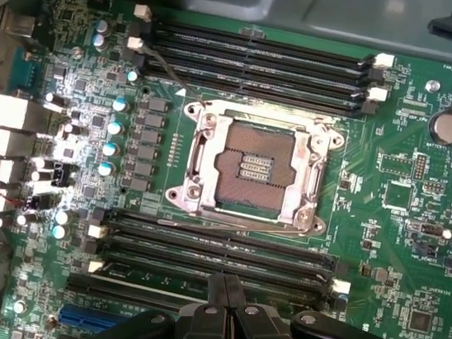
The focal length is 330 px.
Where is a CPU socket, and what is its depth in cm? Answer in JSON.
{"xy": [258, 158], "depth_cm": 20.7}
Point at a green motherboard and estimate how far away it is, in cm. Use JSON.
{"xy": [390, 179], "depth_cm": 20.4}
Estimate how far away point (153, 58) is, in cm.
20.8
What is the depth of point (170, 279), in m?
0.203
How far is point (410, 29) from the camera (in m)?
0.182
